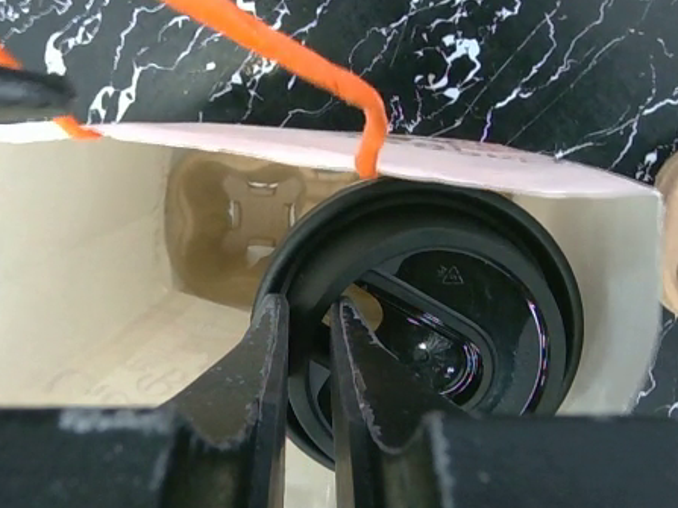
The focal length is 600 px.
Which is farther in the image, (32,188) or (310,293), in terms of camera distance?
(32,188)

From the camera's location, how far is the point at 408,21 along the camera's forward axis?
0.385 m

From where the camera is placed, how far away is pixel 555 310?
150mm

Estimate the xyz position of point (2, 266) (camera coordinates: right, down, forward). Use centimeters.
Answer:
(-11.8, 0.4, 20.3)

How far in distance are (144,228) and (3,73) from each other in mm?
279

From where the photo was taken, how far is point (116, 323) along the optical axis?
0.299m

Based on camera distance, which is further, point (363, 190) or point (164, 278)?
point (164, 278)

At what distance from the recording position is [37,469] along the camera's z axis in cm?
3.2

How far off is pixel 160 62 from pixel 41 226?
8.82 inches

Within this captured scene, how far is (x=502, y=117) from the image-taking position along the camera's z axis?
1.272ft

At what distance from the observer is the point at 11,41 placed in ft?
1.401

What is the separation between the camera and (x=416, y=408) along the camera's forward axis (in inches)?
3.10

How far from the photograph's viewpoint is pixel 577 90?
37.8 cm

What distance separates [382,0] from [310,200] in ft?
0.463

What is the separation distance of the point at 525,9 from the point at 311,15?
0.454 ft

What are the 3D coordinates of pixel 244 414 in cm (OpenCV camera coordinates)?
(-1.2, 2.0, 7.5)

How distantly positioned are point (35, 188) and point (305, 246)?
0.130 m

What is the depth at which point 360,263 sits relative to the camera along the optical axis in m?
0.142

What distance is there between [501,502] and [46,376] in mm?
243

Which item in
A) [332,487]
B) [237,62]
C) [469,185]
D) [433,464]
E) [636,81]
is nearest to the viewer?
[433,464]

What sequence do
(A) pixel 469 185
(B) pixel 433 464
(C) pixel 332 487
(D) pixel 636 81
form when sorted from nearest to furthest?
1. (B) pixel 433 464
2. (A) pixel 469 185
3. (C) pixel 332 487
4. (D) pixel 636 81

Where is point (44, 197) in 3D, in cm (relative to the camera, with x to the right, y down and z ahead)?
(-11.6, -2.2, 22.8)
